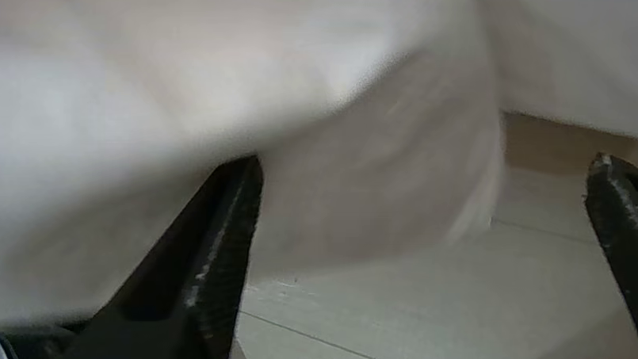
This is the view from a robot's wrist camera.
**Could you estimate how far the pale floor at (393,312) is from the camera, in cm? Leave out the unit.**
62.8

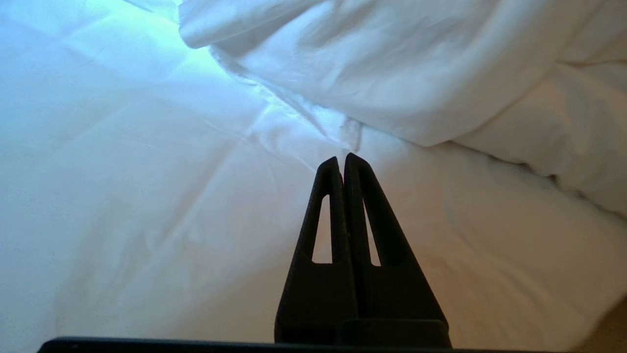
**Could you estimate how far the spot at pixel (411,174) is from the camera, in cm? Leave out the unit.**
32.2

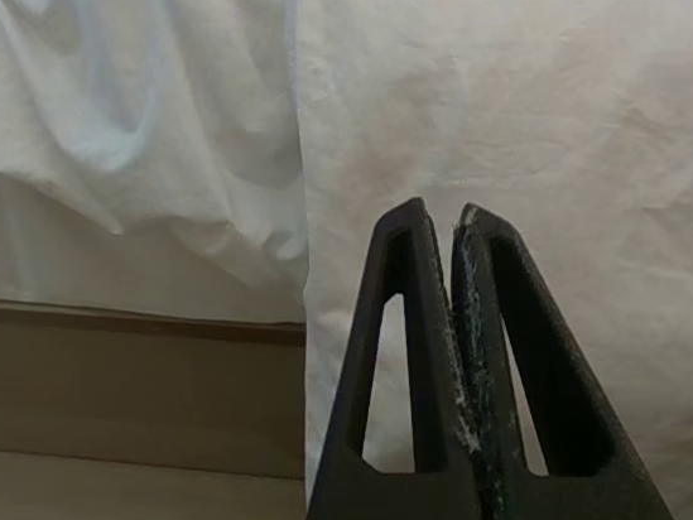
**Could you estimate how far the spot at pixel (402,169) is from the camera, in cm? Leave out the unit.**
41.4

